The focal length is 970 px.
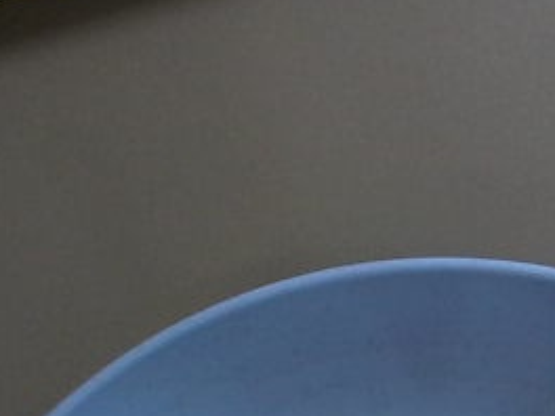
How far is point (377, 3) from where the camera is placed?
24.3 centimetres

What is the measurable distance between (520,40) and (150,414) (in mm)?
122

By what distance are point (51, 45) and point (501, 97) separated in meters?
0.114

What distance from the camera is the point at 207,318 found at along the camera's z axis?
0.643 ft

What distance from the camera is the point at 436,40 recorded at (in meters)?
0.237

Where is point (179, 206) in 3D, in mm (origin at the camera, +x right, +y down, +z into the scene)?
(-23, 0, 240)

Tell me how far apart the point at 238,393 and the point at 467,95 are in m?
0.089

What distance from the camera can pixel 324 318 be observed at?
197 millimetres

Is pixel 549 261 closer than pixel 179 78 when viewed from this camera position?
Yes

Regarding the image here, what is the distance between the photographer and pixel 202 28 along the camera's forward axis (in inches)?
9.88

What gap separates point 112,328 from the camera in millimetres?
236

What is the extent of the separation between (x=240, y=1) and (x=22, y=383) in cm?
10.7

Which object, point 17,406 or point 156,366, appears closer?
point 156,366

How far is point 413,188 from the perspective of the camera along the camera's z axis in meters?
0.228

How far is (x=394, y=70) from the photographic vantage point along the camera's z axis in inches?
9.34

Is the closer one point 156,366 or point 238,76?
point 156,366

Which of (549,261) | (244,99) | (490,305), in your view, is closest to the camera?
(490,305)

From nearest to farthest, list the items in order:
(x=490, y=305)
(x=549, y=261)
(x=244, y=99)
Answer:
1. (x=490, y=305)
2. (x=549, y=261)
3. (x=244, y=99)

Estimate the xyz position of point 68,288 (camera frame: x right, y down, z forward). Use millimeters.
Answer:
(-50, 20, 241)

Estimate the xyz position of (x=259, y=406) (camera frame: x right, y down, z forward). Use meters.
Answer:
(-0.004, 0.042, 0.204)

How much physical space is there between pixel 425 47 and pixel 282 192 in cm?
4.9

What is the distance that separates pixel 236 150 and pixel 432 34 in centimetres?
5.5

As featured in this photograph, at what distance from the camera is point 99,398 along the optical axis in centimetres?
19.6
